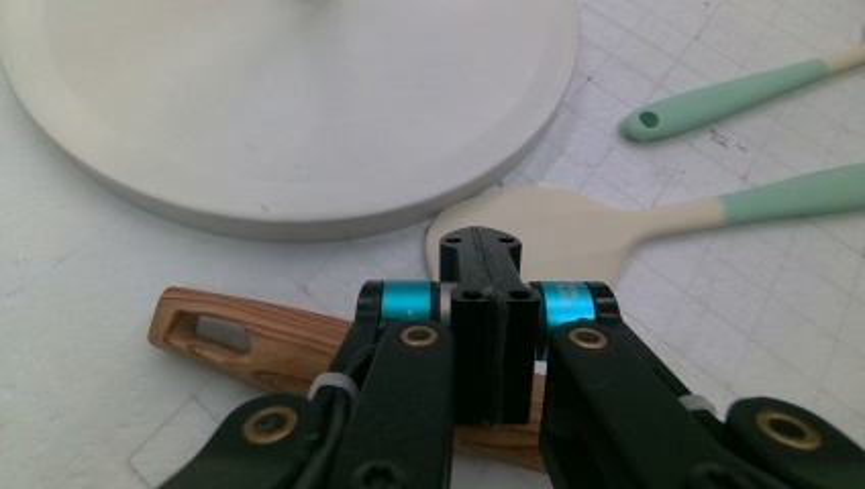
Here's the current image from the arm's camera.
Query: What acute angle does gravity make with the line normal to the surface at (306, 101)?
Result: 0°
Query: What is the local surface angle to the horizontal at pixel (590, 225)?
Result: 0°
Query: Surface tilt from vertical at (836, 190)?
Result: 81°
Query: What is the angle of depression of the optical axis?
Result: 65°
